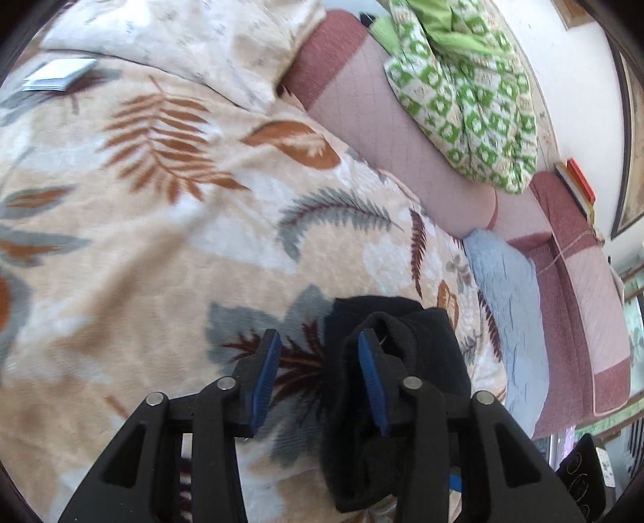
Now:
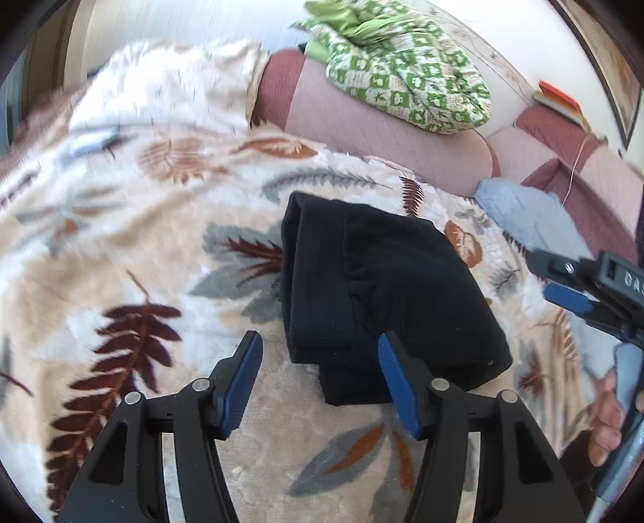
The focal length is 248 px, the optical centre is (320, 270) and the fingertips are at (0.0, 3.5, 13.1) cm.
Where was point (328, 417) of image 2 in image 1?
[333, 518]
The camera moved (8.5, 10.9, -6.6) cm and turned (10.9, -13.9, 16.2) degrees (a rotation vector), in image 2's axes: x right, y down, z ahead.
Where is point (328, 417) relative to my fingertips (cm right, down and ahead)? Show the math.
Match in image 1: (333, 518)
Lens distortion: too large to triangulate
Estimated depth ≈ 13.7 cm
Right of the camera ≈ 0.5 cm
Down from the camera ≈ 9.3 cm
From the fingertips = (right, down, depth) − fingertips = (0.5, 9.3, 13.7) − (0.0, 3.5, 13.1) = (0.5, 5.8, 0.6) cm
Between the fingers? no
